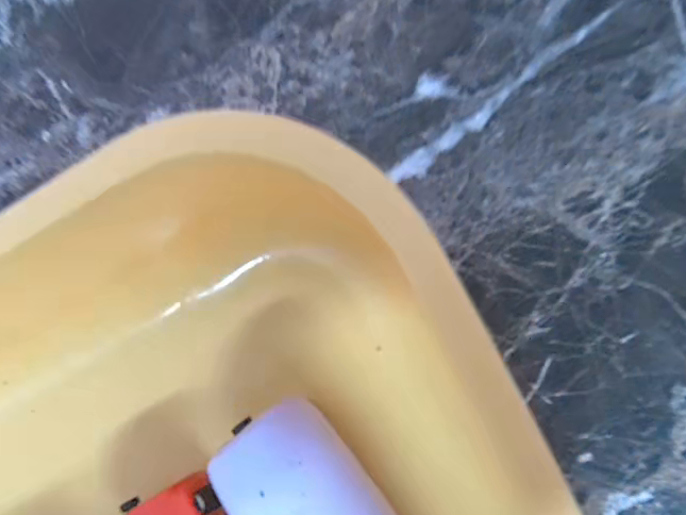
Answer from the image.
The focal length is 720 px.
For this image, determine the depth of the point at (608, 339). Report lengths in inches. Somewhere near 8.4 in.
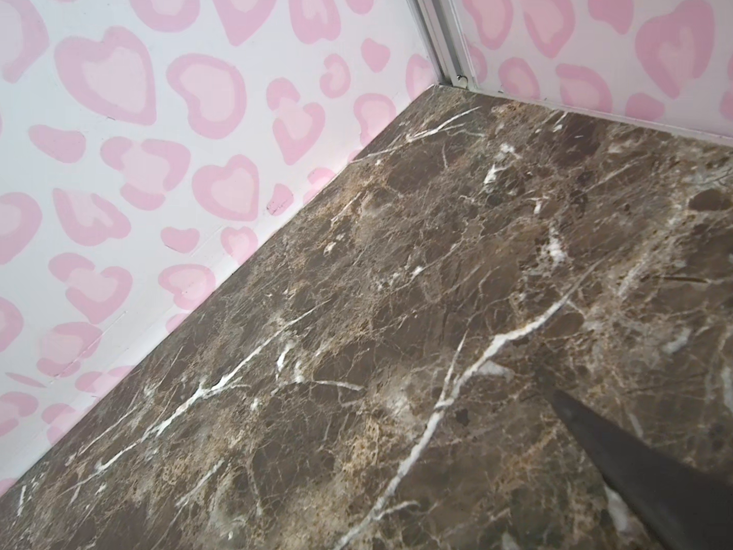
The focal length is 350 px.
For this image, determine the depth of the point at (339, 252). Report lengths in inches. Somewhere near 14.1 in.
